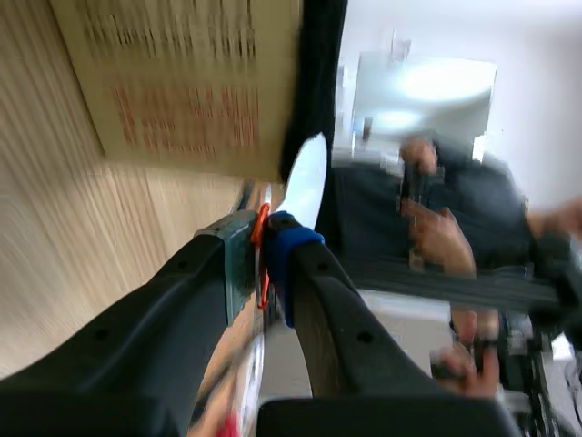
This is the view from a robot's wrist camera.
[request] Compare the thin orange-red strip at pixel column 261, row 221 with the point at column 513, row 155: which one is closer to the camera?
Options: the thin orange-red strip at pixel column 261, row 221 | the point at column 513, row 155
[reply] the thin orange-red strip at pixel column 261, row 221
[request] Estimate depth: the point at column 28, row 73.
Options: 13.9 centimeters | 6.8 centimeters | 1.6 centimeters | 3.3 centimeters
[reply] 13.9 centimeters
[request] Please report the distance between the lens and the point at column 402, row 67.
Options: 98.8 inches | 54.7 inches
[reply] 98.8 inches
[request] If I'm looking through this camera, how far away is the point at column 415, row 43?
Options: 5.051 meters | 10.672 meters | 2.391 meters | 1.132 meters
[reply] 2.391 meters
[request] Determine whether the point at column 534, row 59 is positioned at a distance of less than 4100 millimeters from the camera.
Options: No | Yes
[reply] Yes
